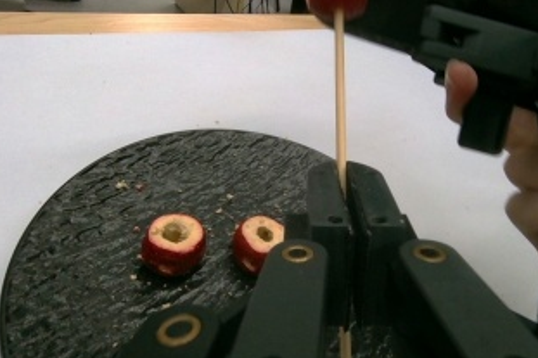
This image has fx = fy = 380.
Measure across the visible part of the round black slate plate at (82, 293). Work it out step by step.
Real span ~ 19.3 cm
Edges: (0, 328), (307, 148)
Apparent span = sqrt((307 - 0)**2 + (328 - 148)**2) = 356 px
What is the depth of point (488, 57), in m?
0.139
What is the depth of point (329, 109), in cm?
37.1
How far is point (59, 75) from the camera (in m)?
0.299
